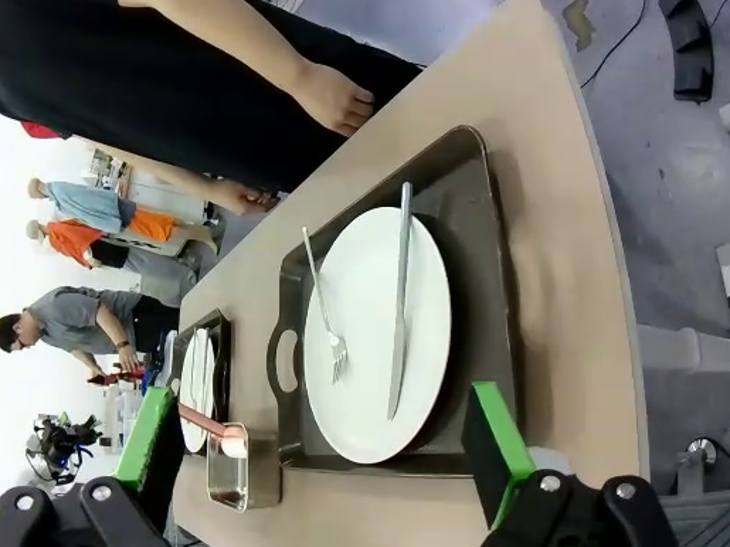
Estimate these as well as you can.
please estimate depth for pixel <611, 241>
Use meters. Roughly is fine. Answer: 0.32 meters from the camera.
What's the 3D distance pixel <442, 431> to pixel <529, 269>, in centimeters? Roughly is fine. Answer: About 16 centimeters.
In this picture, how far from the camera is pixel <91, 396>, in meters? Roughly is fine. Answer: Somewhere near 4.74 meters.
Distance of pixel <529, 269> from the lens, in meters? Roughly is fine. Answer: 0.38 meters.
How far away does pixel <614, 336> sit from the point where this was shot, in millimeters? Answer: Maybe 305 millimeters.
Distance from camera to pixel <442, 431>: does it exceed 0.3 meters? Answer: Yes.
